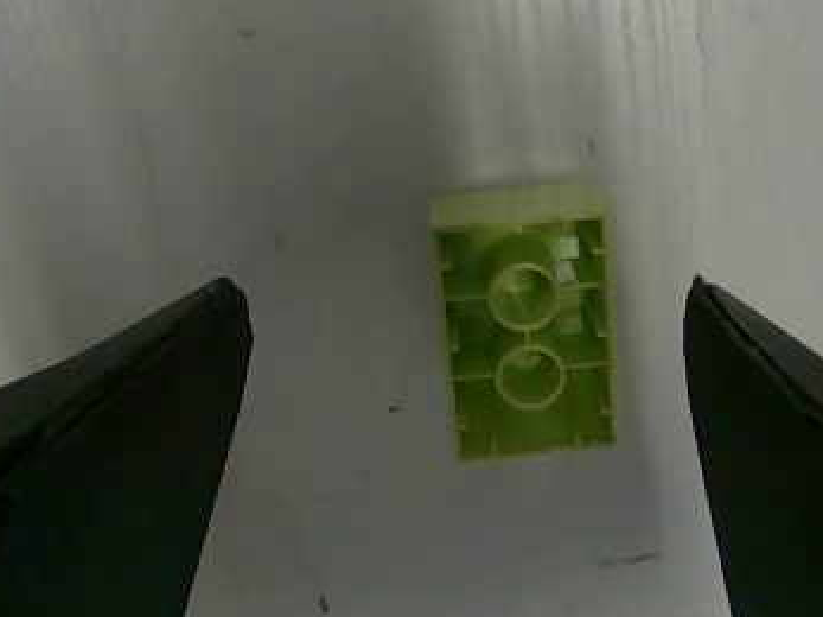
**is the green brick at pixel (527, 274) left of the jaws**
No.

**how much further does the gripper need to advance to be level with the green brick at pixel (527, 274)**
Estimated 0.014 m.

